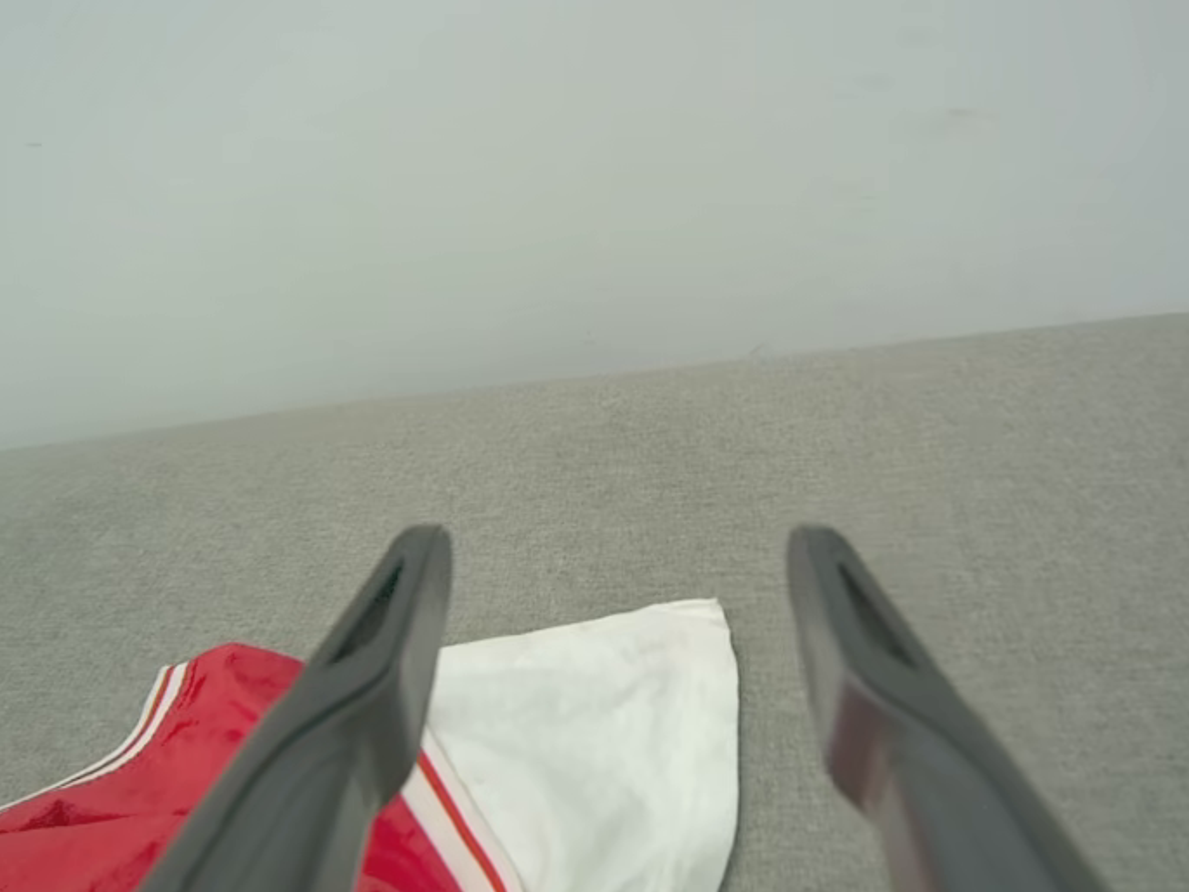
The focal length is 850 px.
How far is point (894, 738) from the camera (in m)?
0.079
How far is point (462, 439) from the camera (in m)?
0.451
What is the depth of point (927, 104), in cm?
54.0
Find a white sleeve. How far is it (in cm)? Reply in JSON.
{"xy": [584, 712], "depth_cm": 27.7}
